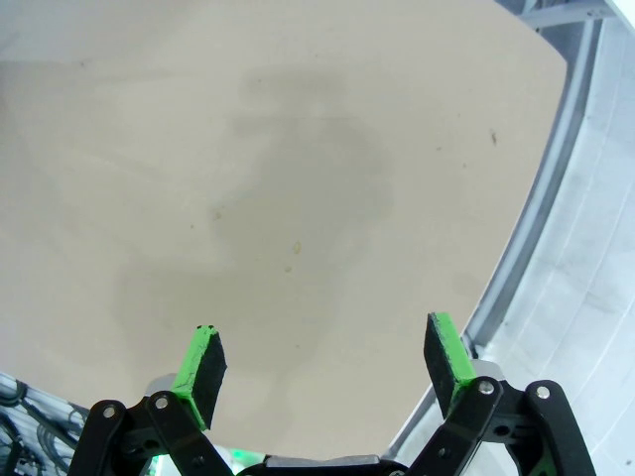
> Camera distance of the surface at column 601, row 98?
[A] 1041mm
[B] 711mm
[A] 1041mm
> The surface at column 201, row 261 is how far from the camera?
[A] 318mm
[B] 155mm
[A] 318mm
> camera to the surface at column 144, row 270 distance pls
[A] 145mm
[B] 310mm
[B] 310mm
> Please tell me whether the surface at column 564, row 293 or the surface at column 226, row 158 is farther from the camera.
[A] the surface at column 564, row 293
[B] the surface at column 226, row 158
[A] the surface at column 564, row 293
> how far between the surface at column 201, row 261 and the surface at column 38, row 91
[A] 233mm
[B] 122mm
[A] 233mm
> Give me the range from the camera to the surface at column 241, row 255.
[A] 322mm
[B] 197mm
[A] 322mm
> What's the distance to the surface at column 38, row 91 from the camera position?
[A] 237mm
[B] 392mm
[A] 237mm
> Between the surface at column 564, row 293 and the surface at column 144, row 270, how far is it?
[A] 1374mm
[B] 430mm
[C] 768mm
[A] 1374mm
